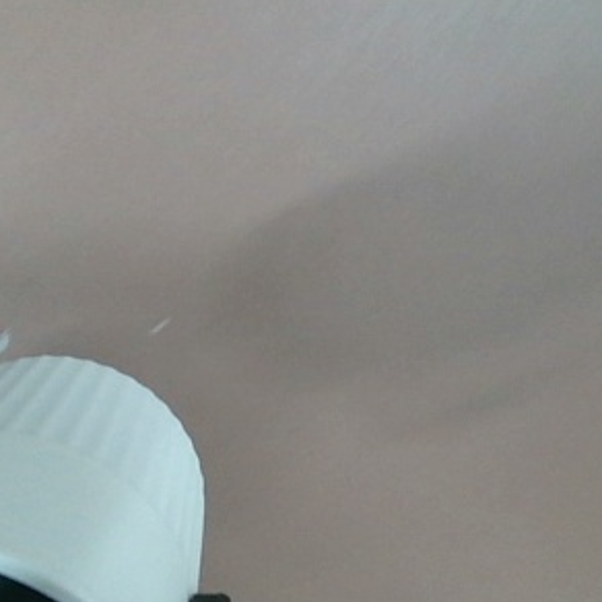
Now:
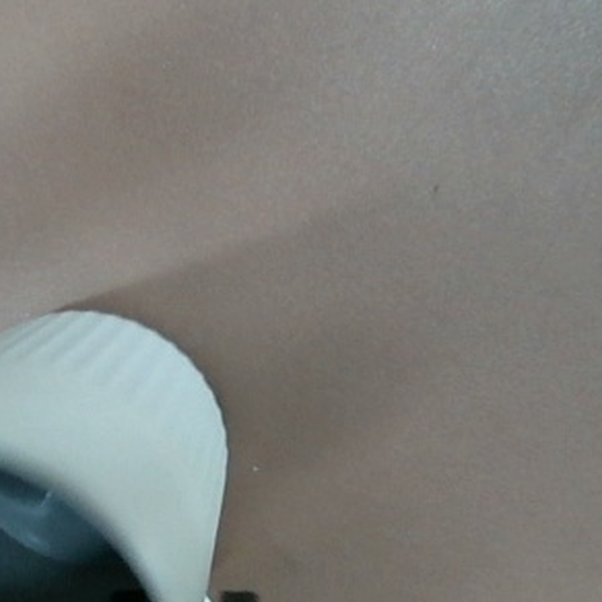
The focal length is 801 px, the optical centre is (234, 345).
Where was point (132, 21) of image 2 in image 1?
out of view
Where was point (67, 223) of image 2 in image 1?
out of view
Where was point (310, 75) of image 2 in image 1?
out of view
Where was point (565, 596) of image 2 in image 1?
out of view
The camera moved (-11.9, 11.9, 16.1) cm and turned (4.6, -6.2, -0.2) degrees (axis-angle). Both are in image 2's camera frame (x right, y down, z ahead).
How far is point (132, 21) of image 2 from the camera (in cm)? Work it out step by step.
Same point in image 1: out of view, so can't triangulate
Depth ~ 20.2 cm
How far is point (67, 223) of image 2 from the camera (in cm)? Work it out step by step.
Same point in image 1: out of view, so can't triangulate
Depth ~ 21.3 cm
